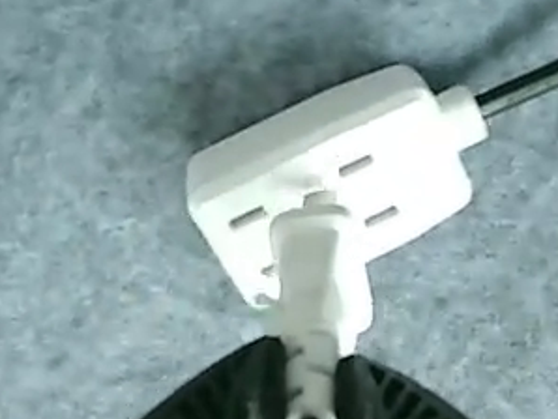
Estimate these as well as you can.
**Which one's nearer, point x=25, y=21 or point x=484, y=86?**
Going with point x=25, y=21.

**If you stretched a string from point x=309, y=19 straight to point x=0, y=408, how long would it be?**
Best guess: 118 millimetres.

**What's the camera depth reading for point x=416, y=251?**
218 millimetres.

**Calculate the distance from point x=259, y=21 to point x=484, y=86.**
Roughly 57 millimetres in a straight line.

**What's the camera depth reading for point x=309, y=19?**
About 182 millimetres.

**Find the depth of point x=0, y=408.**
It's roughly 214 millimetres from the lens.

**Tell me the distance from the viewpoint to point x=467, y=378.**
Its depth is about 243 millimetres.

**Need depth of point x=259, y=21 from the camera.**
About 180 millimetres.

